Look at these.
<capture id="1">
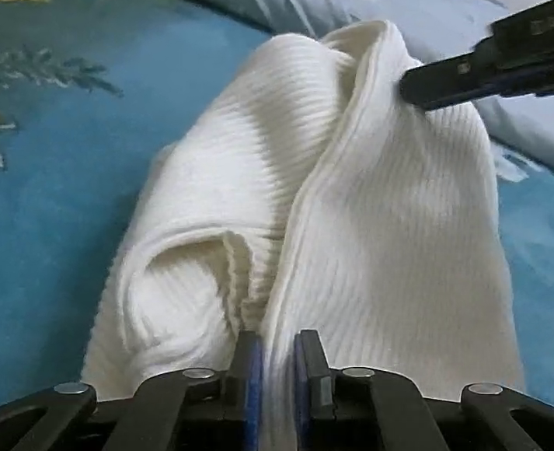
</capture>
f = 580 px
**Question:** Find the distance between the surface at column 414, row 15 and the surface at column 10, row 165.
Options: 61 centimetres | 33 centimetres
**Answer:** 61 centimetres

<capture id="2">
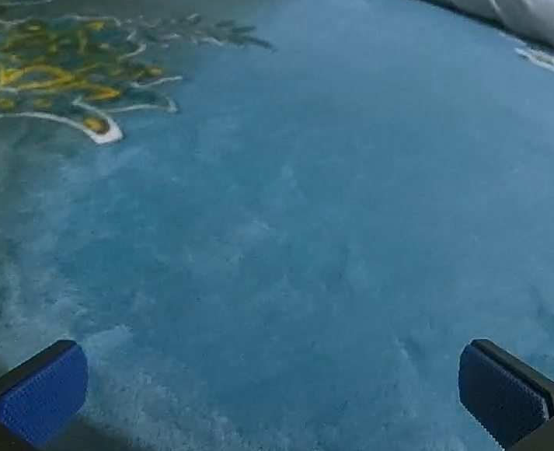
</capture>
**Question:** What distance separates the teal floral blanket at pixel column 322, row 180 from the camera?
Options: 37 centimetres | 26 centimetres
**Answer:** 26 centimetres

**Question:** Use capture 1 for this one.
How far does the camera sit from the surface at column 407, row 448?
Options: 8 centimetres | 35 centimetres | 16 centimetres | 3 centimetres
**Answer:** 8 centimetres

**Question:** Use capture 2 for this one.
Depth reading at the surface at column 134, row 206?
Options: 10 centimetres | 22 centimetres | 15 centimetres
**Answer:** 22 centimetres

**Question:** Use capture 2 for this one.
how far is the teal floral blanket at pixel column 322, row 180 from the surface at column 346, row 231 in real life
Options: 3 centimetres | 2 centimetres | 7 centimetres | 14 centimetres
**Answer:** 3 centimetres

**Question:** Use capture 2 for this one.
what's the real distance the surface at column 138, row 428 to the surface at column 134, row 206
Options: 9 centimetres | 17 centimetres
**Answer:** 9 centimetres

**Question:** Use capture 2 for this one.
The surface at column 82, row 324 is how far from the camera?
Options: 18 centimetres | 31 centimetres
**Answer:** 18 centimetres

